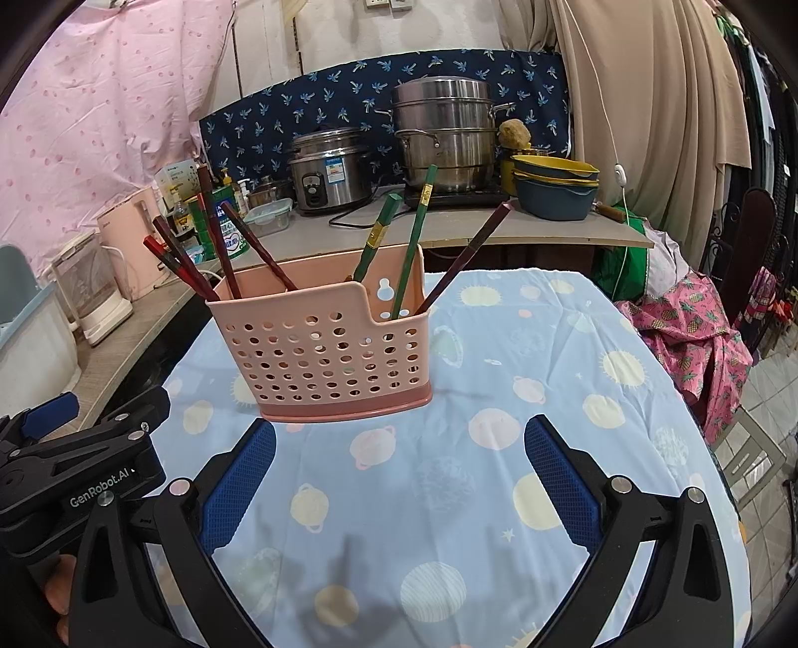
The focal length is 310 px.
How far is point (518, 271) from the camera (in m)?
0.514
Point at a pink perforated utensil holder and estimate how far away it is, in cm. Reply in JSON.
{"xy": [319, 352], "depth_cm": 25.1}
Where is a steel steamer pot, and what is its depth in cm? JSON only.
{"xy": [444, 117], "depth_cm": 61.9}
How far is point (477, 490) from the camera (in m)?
0.223
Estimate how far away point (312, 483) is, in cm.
24.2
